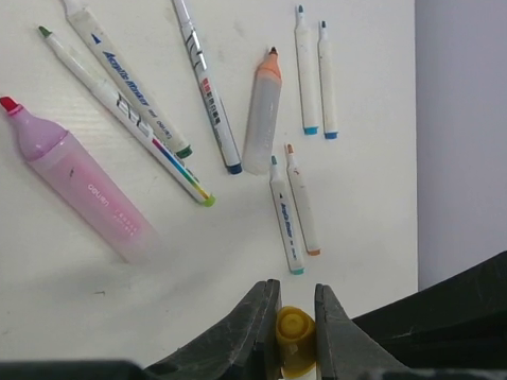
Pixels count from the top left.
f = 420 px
Q1. Camera distance of the yellow cap at pixel (296, 328)?
A: 1.9 inches
B: 3.0 inches
C: 4.8 inches
A1. C

Q2. I'd like to know the width of the pink highlighter at pixel (50, 150).
A2. 0.9 inches.

Q3. Please tell me how long the pink highlighter at pixel (50, 150) is.
A: 3.9 inches
B: 16.1 inches
C: 1.9 inches
D: 7.9 inches
A3. A

Q4. Give me the range from the camera to the pink highlighter at pixel (50, 150).
A: 7.2 inches
B: 3.0 inches
C: 4.7 inches
A4. A

